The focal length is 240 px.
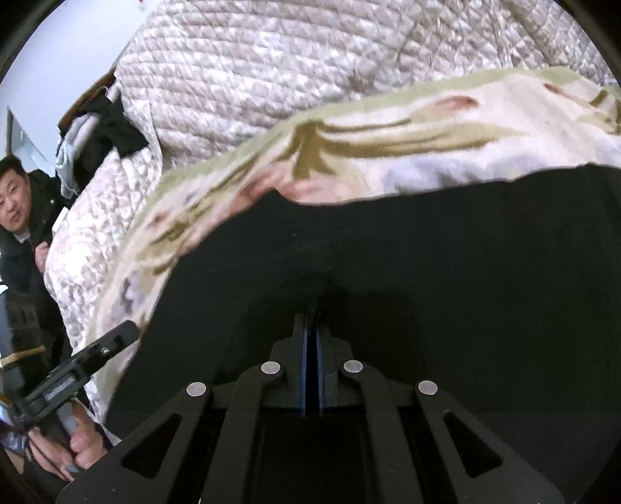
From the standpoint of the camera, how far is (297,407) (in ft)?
0.20

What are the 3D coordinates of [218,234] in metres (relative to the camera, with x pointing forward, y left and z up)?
(0.203, 0.081, 0.023)

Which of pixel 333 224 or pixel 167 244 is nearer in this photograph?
pixel 333 224

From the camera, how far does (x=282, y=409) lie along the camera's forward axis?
6.2 centimetres

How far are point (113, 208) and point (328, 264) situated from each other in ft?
1.65

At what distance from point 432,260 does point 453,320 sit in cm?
3.4

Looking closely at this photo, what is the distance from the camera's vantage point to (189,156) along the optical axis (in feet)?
1.58

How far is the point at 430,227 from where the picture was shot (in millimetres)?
121

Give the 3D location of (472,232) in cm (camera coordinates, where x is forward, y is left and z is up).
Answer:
(10.7, -8.9, 1.5)

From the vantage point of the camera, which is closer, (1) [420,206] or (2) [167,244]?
(1) [420,206]

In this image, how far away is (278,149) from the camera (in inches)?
11.07

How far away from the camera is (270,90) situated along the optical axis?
35.1 centimetres

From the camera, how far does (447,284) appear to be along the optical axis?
0.334ft

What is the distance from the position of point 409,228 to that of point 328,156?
0.492 feet

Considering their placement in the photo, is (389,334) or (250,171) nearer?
(389,334)

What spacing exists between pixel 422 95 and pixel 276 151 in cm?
21.5

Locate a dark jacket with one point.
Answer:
(42, 210)

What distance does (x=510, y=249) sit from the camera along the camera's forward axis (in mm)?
91
